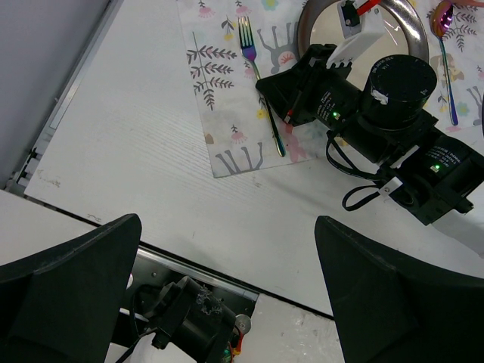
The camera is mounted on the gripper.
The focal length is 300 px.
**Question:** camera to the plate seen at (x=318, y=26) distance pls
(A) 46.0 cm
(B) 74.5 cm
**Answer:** A

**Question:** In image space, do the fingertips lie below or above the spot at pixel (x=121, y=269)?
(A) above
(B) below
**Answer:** A

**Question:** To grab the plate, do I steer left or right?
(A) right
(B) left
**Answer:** A

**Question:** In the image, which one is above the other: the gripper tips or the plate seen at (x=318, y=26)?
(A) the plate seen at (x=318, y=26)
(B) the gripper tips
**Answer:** A

